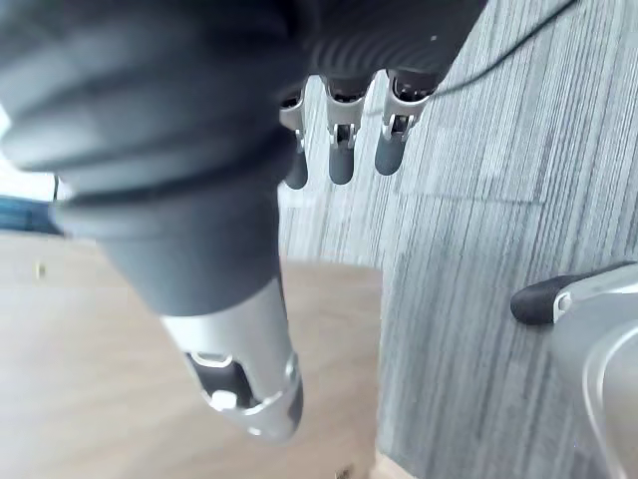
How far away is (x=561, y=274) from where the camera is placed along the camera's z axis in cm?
51.1

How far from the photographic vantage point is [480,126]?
0.617 metres

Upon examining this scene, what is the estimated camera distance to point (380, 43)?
0.226ft

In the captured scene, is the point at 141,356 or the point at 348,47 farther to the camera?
the point at 141,356

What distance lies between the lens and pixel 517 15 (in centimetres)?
58.6

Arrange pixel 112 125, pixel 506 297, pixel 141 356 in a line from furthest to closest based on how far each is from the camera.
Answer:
1. pixel 506 297
2. pixel 141 356
3. pixel 112 125

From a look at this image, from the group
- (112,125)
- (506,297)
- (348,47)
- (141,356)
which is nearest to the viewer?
(112,125)

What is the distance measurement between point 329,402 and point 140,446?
0.305m

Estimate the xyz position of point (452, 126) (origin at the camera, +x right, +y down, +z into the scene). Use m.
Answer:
(0.308, -0.270, 0.658)

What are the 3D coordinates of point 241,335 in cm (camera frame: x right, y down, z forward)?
(-1.6, 2.0, 7.0)

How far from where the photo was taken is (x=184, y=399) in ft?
1.188

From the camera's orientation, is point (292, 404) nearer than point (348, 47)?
No

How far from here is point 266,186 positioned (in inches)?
2.36

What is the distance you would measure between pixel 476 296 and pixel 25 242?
676 millimetres

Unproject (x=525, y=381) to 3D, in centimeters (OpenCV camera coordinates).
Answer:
(38.0, 23.0, 53.2)

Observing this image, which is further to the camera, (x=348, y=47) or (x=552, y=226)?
(x=552, y=226)

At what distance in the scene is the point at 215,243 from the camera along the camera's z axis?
0.190ft

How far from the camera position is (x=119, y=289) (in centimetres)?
32.0

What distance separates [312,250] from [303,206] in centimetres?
15.1

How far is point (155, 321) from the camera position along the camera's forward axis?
0.344 meters

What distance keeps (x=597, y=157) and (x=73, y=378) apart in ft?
2.545

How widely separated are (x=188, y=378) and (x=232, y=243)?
1.206 ft

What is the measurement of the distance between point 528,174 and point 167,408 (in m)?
0.680
